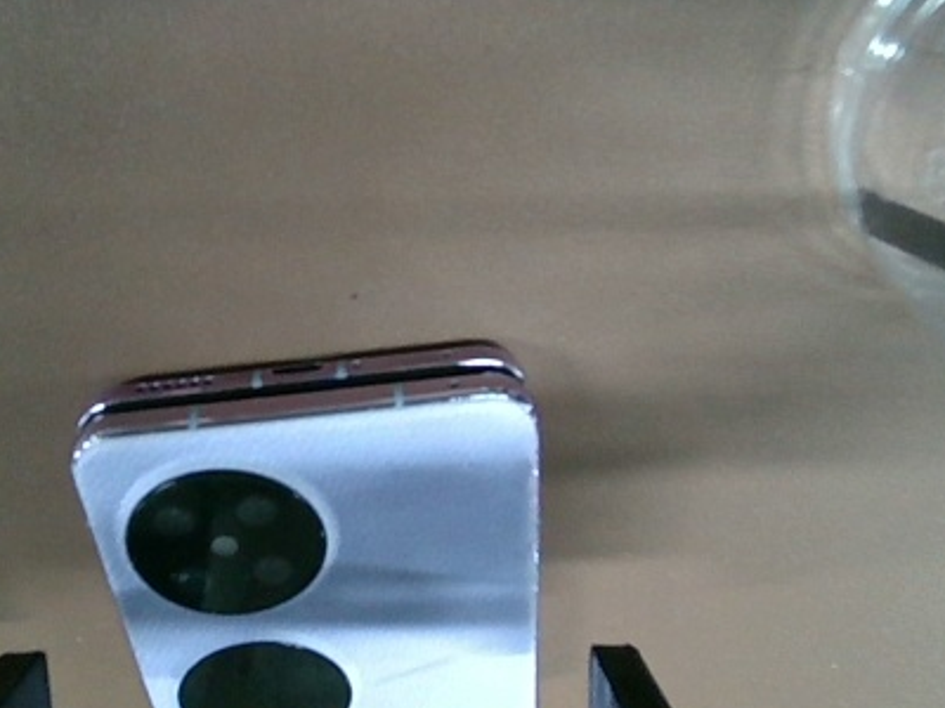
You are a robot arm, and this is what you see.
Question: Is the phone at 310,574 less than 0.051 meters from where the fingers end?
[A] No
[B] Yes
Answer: [B] Yes

